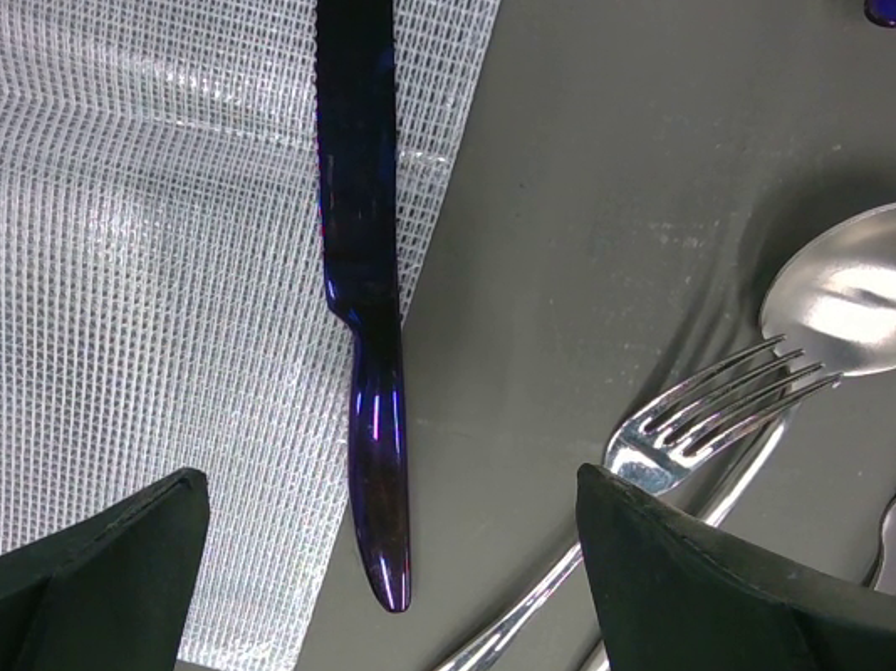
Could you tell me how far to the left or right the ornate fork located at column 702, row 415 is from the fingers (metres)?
0.087 metres to the right.
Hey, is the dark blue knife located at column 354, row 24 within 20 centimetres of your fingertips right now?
Yes.
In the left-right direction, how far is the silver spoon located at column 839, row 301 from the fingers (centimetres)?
Around 10.5 centimetres to the right.
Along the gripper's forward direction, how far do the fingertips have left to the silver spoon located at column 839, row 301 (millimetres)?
Around 34 millimetres forward.
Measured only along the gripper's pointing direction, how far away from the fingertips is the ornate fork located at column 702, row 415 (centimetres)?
3.2 centimetres.
